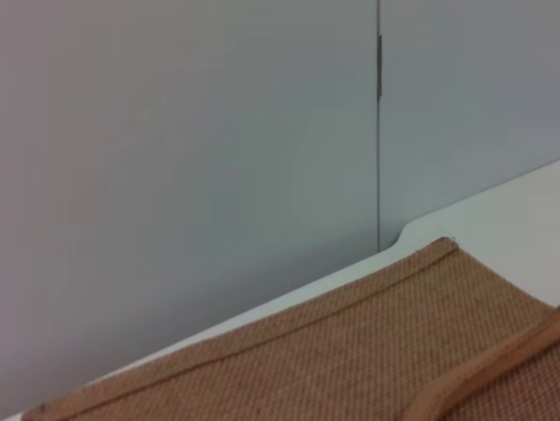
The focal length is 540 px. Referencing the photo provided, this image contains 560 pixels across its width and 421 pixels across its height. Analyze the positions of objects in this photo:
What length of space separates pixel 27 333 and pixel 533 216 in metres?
0.374

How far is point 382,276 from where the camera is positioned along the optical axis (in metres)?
0.341

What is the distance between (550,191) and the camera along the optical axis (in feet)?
1.609

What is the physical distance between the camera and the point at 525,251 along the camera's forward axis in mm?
383

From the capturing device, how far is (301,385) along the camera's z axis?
26.3 cm

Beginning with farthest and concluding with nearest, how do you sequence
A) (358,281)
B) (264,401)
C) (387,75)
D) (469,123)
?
1. (469,123)
2. (387,75)
3. (358,281)
4. (264,401)

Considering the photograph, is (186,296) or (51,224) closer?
(51,224)

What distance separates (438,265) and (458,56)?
0.628 feet

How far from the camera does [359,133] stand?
397 millimetres

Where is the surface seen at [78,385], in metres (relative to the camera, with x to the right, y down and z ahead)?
(-0.117, 0.102, 0.316)

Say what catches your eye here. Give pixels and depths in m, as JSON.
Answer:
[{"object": "strap", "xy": [492, 369], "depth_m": 0.270}]

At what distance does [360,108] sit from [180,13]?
153 millimetres

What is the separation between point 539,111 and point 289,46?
0.322 m

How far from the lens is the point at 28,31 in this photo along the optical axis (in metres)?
0.252

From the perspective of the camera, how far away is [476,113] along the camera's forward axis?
0.481 metres

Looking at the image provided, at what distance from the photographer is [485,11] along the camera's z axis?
1.501 feet

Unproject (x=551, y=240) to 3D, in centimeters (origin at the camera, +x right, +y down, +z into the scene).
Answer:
(19.5, 2.1, 39.4)

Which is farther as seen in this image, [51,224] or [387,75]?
[387,75]
